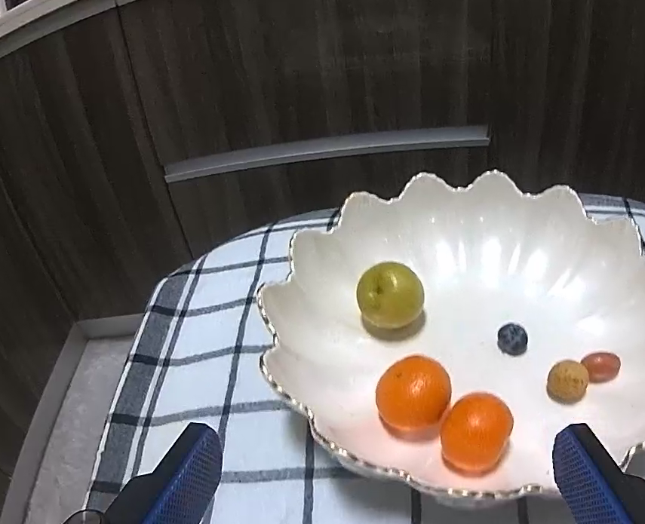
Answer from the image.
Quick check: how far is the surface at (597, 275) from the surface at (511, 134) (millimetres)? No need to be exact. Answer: 513
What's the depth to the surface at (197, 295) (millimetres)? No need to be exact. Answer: 405
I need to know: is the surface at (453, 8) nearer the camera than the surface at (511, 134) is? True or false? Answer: True
